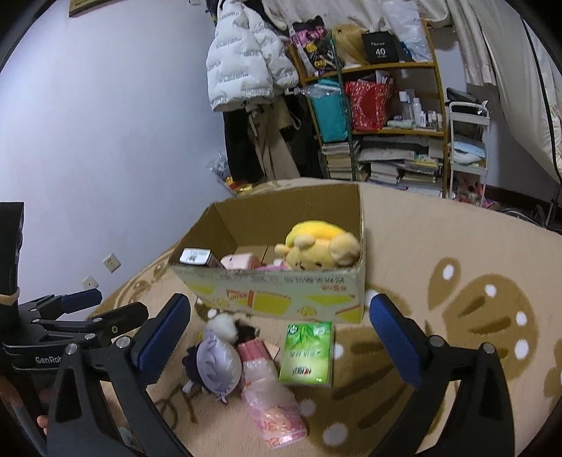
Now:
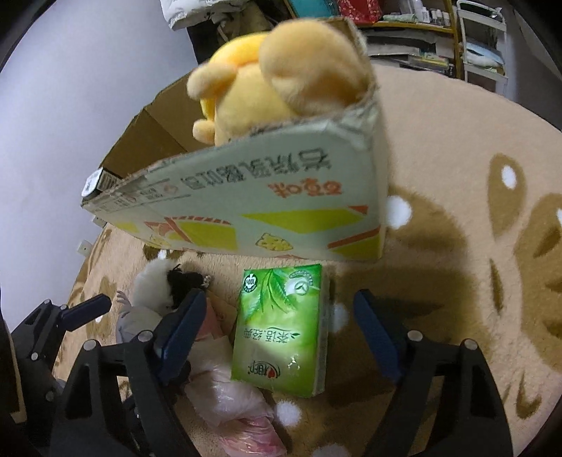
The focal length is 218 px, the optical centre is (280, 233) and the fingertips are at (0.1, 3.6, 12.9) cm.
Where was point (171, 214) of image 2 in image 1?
[258, 289]
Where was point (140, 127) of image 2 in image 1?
[209, 217]
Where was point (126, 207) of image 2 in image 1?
[226, 279]
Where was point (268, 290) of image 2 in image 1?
[304, 332]
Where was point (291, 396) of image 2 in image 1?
[310, 394]
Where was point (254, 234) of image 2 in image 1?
[300, 305]
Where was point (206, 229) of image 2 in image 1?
[270, 300]
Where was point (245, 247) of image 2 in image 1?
[288, 313]
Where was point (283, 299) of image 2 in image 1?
[312, 337]
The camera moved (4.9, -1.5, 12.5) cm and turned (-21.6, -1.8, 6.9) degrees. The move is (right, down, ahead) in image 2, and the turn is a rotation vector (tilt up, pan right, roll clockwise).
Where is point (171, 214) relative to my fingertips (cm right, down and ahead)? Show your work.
In image 1: (258, 289)
Lens distortion: too large to triangulate
Estimated depth ≈ 11.5 cm
Right of the camera ≈ -6.3 cm
Down from the camera ≈ -1.1 cm
From the fingertips = (right, down, depth) - fingertips = (-6.3, -1.1, 11.5) - (0.1, 3.6, 12.9) = (-6.4, -4.7, -1.4) cm
Between the fingers? no
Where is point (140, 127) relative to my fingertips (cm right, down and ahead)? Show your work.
In image 1: (209, 217)
Lens distortion: too large to triangulate
Estimated depth ≈ 19.6 cm
Right of the camera ≈ -16.7 cm
Down from the camera ≈ -12.7 cm
From the fingertips = (right, down, depth) - fingertips = (-16.7, -12.7, 19.6) - (0.1, 3.6, 12.9) = (-16.8, -16.3, 6.7) cm
Between the fingers? no
